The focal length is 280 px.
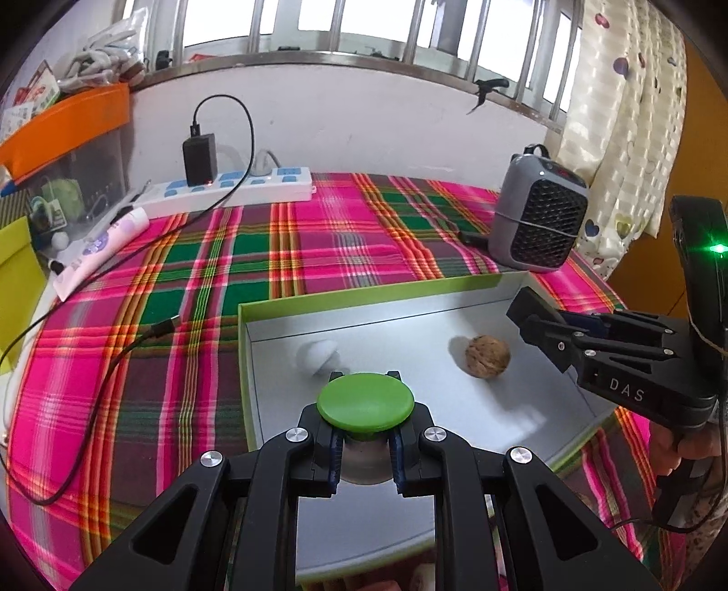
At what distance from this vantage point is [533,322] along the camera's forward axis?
16.7cm

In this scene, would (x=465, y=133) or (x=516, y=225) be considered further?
(x=465, y=133)

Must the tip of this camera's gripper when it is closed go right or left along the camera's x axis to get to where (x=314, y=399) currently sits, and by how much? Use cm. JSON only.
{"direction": "left", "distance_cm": 2.8}

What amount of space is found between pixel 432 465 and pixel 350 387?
0.041 metres

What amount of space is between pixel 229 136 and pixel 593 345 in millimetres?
548

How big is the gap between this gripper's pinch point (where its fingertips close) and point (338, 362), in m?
0.046

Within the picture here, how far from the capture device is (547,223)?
0.239m

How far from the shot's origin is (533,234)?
0.811 feet

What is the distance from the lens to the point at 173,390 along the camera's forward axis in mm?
140

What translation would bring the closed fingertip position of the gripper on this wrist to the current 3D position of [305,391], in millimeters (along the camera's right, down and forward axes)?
(-33, 13, 26)

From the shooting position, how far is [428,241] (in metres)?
0.302

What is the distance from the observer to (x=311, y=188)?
0.327 meters

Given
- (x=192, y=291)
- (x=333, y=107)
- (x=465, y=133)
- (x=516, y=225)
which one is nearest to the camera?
(x=192, y=291)

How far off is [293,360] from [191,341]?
0.076 meters

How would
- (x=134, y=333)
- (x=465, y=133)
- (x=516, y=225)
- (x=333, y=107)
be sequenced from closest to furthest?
1. (x=134, y=333)
2. (x=516, y=225)
3. (x=333, y=107)
4. (x=465, y=133)

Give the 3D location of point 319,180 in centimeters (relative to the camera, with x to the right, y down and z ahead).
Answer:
(-6.8, -19.8, 39.6)

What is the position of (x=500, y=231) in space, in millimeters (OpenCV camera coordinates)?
(143, -82, 261)

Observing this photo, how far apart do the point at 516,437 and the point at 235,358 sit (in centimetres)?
18.8

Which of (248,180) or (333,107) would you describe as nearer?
(248,180)

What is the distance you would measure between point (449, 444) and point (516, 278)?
0.655ft

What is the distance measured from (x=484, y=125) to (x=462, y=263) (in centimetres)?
41.3

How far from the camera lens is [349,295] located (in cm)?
17.4

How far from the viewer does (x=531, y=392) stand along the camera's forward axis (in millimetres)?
173

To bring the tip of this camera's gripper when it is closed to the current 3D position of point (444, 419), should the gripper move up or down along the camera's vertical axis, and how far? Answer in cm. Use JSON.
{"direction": "down", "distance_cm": 3.2}

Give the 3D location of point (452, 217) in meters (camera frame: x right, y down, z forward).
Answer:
(0.124, -0.129, 0.365)

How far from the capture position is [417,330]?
20.1cm

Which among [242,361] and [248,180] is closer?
[242,361]
